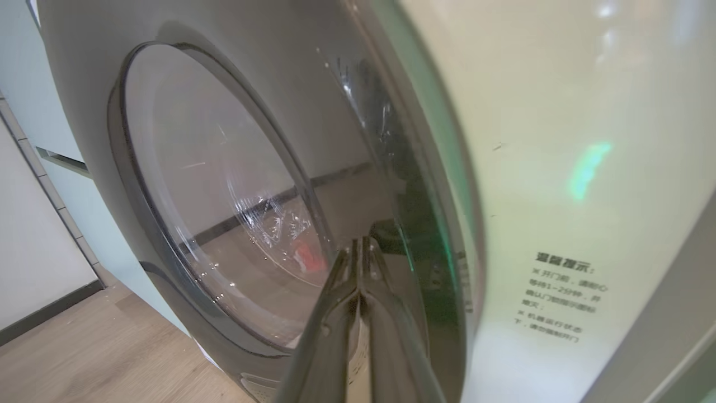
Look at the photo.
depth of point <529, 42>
about 91 mm
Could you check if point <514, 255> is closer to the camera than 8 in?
yes
